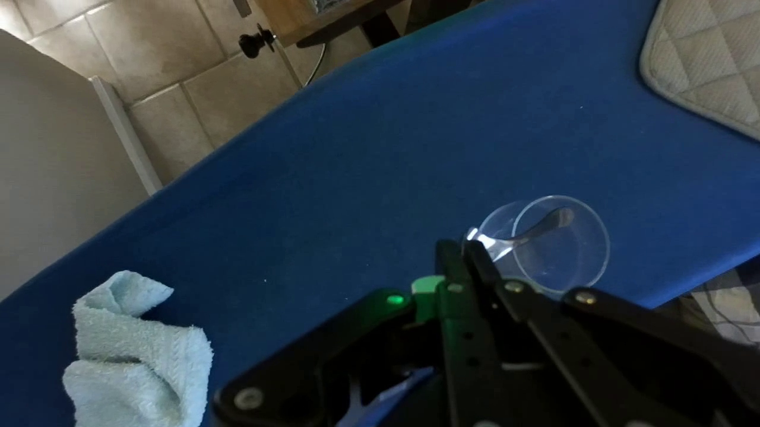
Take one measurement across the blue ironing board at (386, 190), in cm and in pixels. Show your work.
Actual span ~ 63.6 cm
Opposite edges: (66, 256), (714, 124)
Span in pixels = sqrt((714 - 66)**2 + (256 - 124)**2) = 661 px
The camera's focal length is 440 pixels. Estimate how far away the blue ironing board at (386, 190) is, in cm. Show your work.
Distance from the camera = focal length * actual span / span in pixels = 440 * 63.6 / 661 = 42.3 cm
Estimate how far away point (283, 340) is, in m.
0.40
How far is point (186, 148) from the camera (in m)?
1.28
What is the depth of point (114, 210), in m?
0.97
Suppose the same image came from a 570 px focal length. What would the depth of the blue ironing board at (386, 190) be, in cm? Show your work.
Distance from the camera = focal length * actual span / span in pixels = 570 * 63.6 / 661 = 54.8 cm
